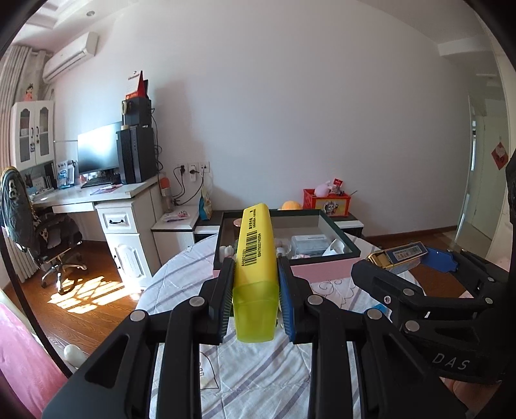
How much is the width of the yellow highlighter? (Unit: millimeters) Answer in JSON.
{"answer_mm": 25}
